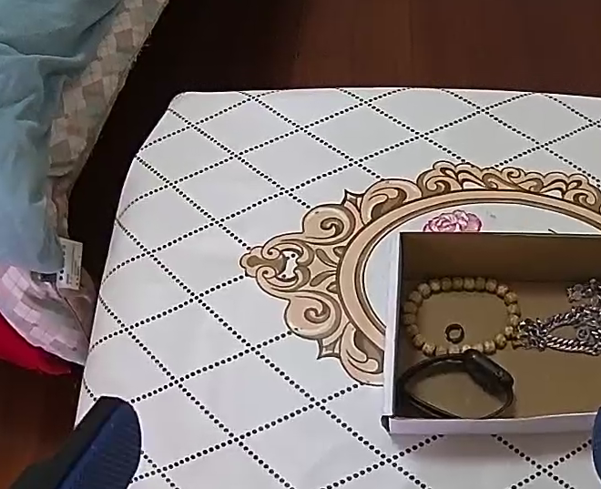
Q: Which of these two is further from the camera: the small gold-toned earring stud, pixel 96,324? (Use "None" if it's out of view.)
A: None
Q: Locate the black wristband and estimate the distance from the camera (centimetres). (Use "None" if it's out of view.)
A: 455,386, 36.1 centimeters
